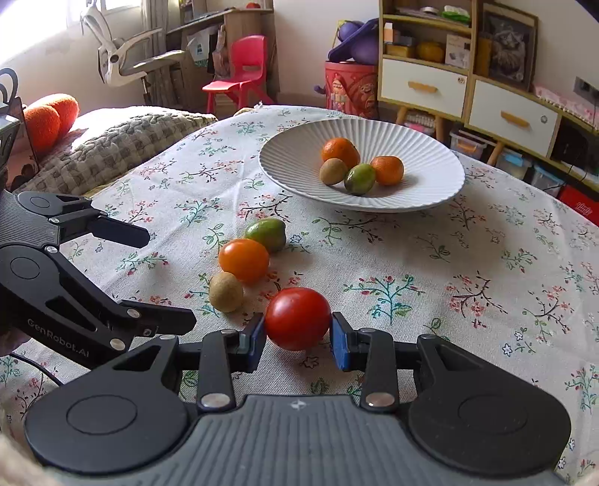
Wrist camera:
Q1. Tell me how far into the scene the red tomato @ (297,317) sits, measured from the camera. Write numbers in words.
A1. Thirteen centimetres.

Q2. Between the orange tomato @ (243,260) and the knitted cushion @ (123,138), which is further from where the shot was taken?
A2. The knitted cushion.

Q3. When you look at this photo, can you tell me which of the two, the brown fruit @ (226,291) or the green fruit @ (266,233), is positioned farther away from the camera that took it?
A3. The green fruit.

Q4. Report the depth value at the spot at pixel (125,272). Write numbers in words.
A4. Twenty-one centimetres.

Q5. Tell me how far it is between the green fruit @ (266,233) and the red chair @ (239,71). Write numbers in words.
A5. One hundred fifty-one centimetres.

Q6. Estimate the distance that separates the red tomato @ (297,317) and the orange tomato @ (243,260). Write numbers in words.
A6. Eight centimetres.

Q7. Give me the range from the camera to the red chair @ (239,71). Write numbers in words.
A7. One hundred twenty-nine centimetres.

